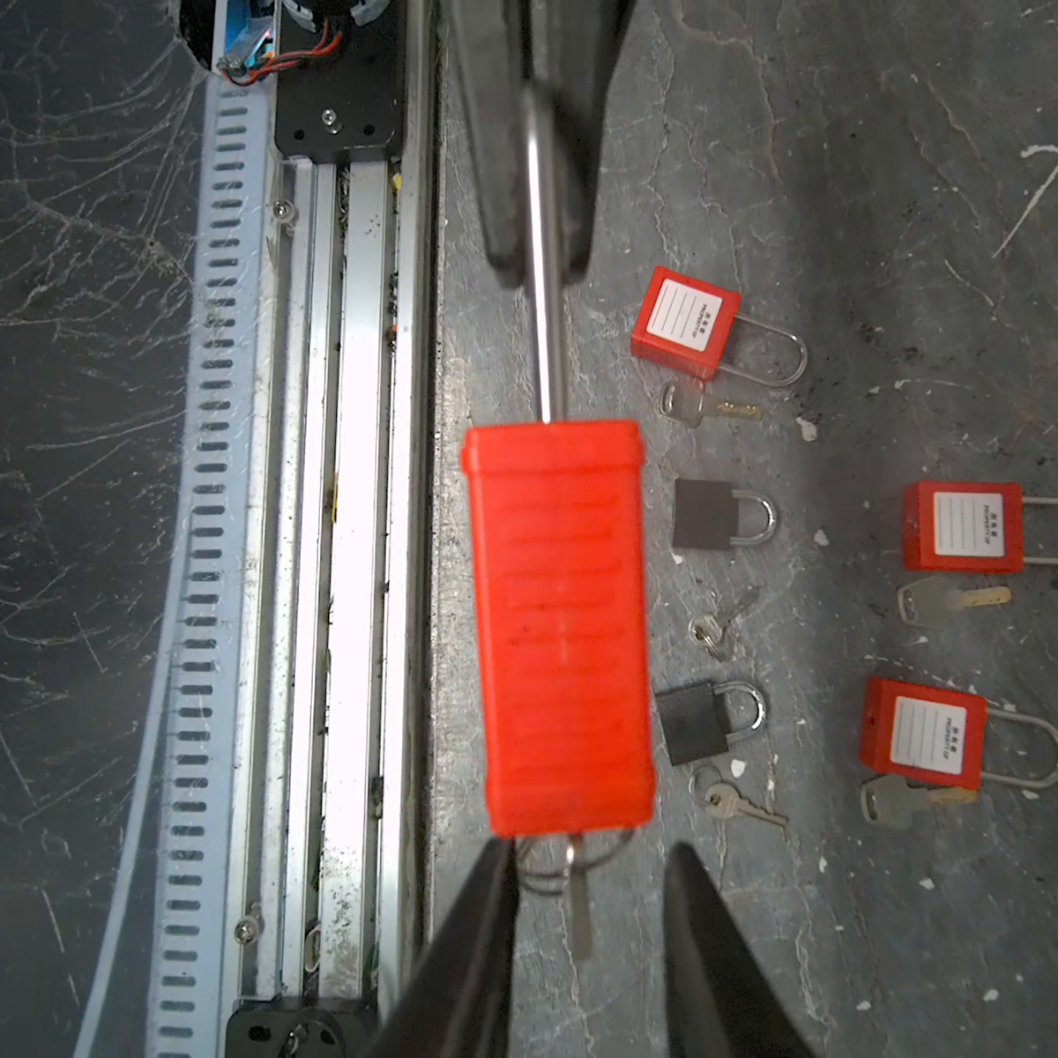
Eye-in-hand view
(1) To push the silver key at x=723, y=795 closer to the red plastic steel-shackled padlock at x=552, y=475, which way in the camera image should the gripper shove it, left or right?
Solution: Left
(2) In this photo, which way should my eyes move to go from the silver key at x=723, y=795 to the red plastic steel-shackled padlock, left or right?
Solution: Left
(3) Calling sorted(objects, key=lambda o: o.y) on pixel coordinates with y pointing down, which is last, the red plastic steel-shackled padlock or the silver key at x=723, y=795?
Solution: The silver key
(4) Would a depth camera at this viewpoint give the silver key at x=723, y=795 a greater depth reading than the red plastic steel-shackled padlock?
Solution: Yes
